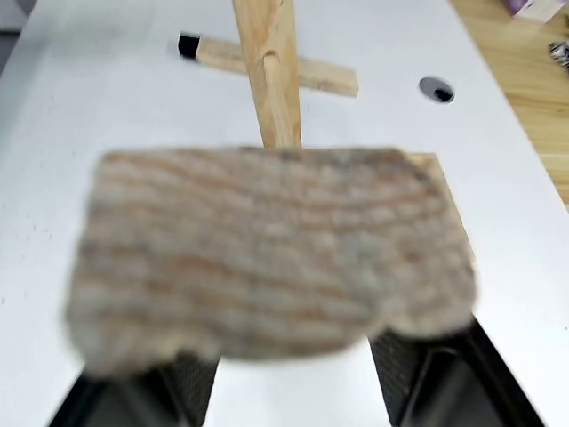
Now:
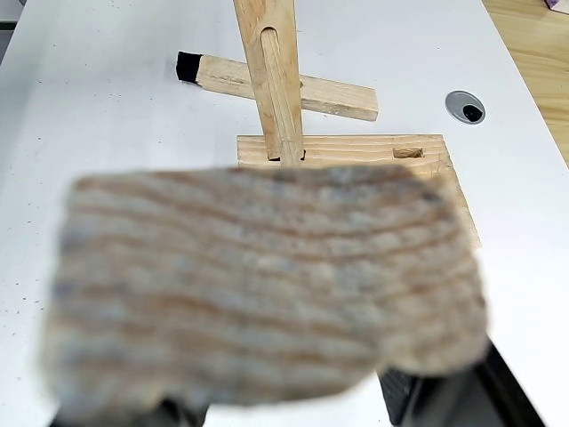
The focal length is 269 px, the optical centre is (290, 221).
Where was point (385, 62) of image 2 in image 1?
[365, 52]
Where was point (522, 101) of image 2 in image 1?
[488, 87]
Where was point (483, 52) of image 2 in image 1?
[452, 47]
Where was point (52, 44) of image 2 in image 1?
[66, 24]
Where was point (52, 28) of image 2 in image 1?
[66, 12]
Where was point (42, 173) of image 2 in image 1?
[51, 126]
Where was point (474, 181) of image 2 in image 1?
[445, 149]
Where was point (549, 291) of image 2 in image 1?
[516, 243]
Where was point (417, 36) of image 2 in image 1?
[394, 33]
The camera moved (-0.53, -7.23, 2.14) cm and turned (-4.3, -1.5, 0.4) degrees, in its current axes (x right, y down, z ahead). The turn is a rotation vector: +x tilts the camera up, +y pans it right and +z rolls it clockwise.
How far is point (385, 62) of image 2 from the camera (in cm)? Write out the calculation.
Same point in image 1: (365, 52)
Lens distortion: small
With the camera's turn undone = (365, 52) rotated by (4.3, 1.5, -0.4) degrees = (376, 20)
Parallax in y = 20 - 62 = -42 px
Pixels from centre = 20 - 221 = -201 px
Depth = (focal length × move down - pixels from centre × move ahead) / parallax = (269 × (-7.23) - (-201) × 2.14) / (-42) = (-1944.87 - (-430.14)) / (-42) = -1514.73 / (-42) = 36.1 cm
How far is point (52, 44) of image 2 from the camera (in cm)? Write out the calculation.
Same point in image 1: (66, 24)
Lens distortion: small
With the camera's turn undone = (66, 24) rotated by (4.3, 1.5, -0.4) degrees = (63, -2)
Parallax in y = -2 - 44 = -46 px
Pixels from centre = -2 - 221 = -223 px
Depth = (focal length × move down - pixels from centre × move ahead) / parallax = (269 × (-7.23) - (-223) × 2.14) / (-46) = (-1944.87 - (-477.22)) / (-46) = -1467.65 / (-46) = 31.9 cm
